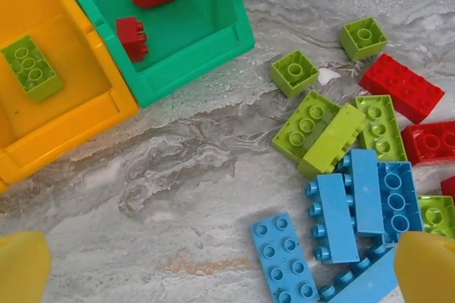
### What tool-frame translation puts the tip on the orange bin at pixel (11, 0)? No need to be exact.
It needs 20 cm left, 3 cm up and 28 cm forward.

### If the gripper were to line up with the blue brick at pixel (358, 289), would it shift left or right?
I'd say right.

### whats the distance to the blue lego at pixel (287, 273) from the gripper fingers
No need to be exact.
That's about 18 cm.

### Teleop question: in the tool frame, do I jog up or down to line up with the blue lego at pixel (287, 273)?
In the gripper's own frame, the vertical direction toward the blue lego at pixel (287, 273) is down.

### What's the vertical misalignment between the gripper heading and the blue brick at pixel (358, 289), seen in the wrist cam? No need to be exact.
Just 13 cm down.

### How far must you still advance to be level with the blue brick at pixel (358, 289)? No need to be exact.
Still 9 cm.

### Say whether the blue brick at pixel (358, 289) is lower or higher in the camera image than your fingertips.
In the camera image, the blue brick at pixel (358, 289) appears lower than the fingertips.

